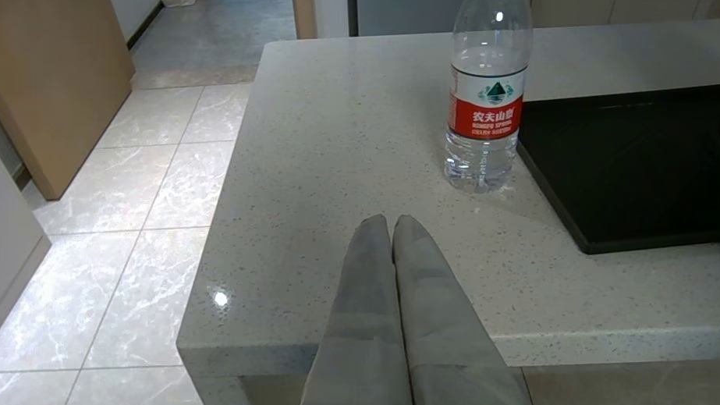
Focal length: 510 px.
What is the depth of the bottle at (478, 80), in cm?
42.6
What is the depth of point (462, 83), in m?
0.435
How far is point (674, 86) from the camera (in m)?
0.654
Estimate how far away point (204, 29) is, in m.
3.877
